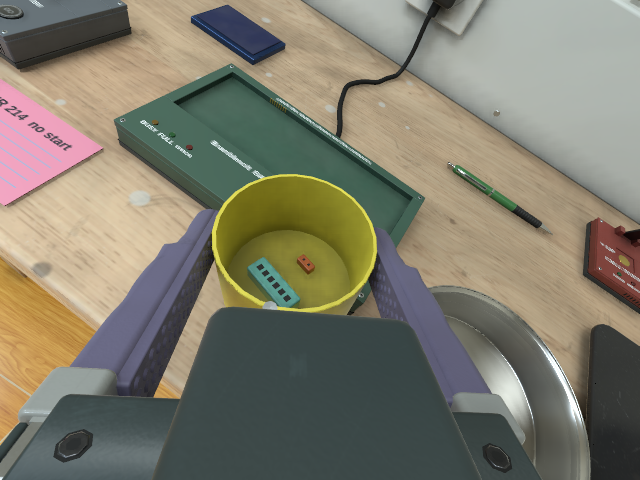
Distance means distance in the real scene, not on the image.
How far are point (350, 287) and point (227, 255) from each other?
6.5cm

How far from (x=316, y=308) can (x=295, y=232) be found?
7.7cm

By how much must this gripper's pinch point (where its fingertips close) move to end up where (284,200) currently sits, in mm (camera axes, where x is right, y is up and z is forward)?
(-5, 17, 1)

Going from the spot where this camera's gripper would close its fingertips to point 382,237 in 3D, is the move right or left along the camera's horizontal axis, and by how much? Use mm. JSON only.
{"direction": "right", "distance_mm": 42}

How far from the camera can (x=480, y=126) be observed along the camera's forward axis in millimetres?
464

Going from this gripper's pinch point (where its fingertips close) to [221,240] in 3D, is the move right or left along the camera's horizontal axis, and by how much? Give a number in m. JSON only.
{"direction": "left", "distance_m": 0.030}

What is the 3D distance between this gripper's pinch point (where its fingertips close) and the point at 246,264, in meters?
0.03

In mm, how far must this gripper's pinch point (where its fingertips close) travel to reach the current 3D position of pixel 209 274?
100

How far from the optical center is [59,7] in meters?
0.29

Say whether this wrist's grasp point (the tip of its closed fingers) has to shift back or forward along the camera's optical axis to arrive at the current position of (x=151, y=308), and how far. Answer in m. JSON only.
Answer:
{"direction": "back", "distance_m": 0.076}

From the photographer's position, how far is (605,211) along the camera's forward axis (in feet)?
1.47

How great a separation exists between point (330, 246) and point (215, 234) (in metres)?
0.07

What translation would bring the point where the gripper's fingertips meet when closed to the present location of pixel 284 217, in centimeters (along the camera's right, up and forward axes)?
(-0.6, 0.9, 1.3)

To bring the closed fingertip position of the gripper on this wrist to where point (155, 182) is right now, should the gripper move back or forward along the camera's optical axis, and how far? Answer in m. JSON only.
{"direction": "forward", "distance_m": 0.096}

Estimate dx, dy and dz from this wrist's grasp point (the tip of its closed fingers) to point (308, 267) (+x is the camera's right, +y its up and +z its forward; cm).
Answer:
(0.7, -1.7, 0.7)

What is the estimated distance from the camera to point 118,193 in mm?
250

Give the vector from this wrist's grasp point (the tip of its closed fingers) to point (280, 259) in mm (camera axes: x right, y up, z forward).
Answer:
(-9, -14, 12)

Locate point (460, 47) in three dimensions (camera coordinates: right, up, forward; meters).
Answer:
(0.180, 0.247, 0.429)

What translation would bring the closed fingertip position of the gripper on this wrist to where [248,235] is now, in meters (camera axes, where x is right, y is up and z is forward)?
(-0.025, -0.001, 0.010)

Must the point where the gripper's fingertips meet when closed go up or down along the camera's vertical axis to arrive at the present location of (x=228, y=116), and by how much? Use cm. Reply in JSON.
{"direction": "up", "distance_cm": 10.6}
